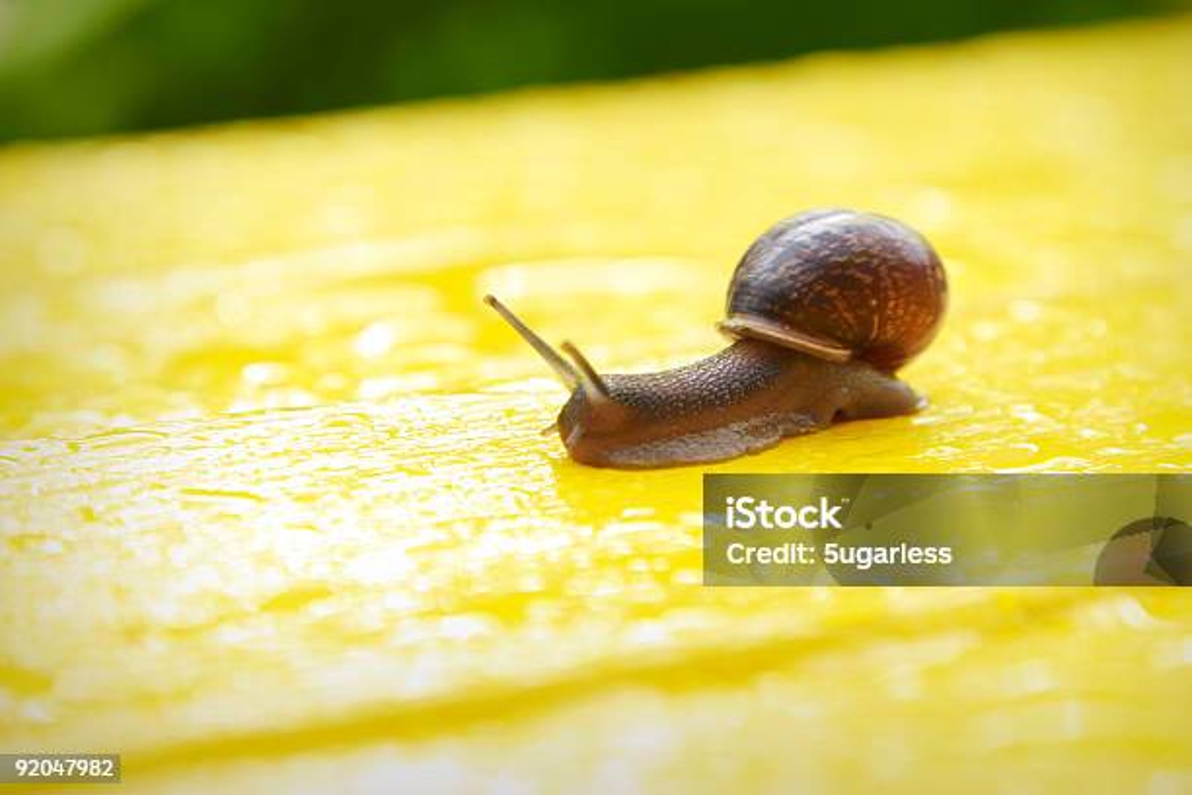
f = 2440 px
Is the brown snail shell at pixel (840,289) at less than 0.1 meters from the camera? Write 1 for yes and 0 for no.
0

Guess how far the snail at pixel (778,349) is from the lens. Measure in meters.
0.224 meters.

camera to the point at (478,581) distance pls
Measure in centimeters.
19.1 centimeters.

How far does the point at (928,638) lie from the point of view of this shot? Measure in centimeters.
18.1 centimeters.

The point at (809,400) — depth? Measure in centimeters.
22.3 centimeters.

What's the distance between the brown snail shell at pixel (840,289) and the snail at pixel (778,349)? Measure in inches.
0.3 inches.

